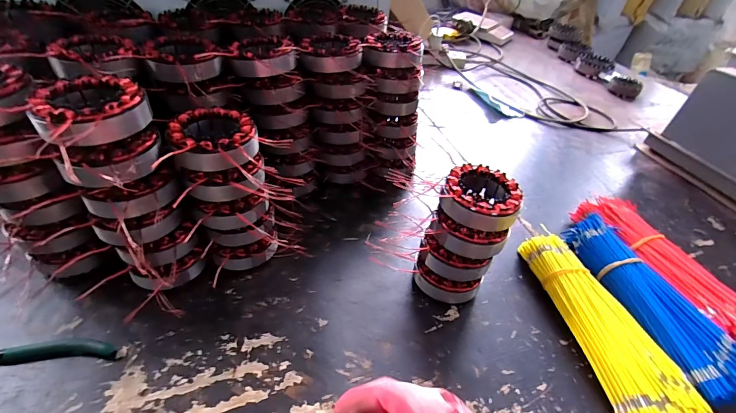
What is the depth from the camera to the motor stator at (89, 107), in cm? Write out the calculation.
Opposite edges: (30, 121), (148, 100)
True span across the line of sight ≈ 11.0 cm
Span in pixels = √((148 − 30)² + (121 − 100)²) = 120 px
Focal length ≈ 360 px
Depth = focal length × true span ÷ span in pixels = 360 × 11.0 ÷ 120 = 33.0 cm
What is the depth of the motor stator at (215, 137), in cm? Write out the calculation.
Opposite edges: (166, 138), (258, 139)
True span across the line of sight ≈ 9.7 cm
Span in pixels = √((258 − 166)² + (139 − 138)²) = 92 px
Depth = focal length × true span ÷ span in pixels = 360 × 9.7 ÷ 92 = 38.0 cm
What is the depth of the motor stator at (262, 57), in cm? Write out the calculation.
Opposite edges: (228, 60), (295, 53)
True span across the line of sight ≈ 9.0 cm
Span in pixels = √((295 − 228)² + (60 − 53)²) = 67 px
Depth = focal length × true span ÷ span in pixels = 360 × 9.0 ÷ 67 = 48.4 cm
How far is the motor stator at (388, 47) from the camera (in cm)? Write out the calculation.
Opposite edges: (362, 51), (423, 48)
True span across the line of sight ≈ 9.1 cm
Span in pixels = √((423 − 362)² + (51 − 48)²) = 61 px
Depth = focal length × true span ÷ span in pixels = 360 × 9.1 ÷ 61 = 53.7 cm
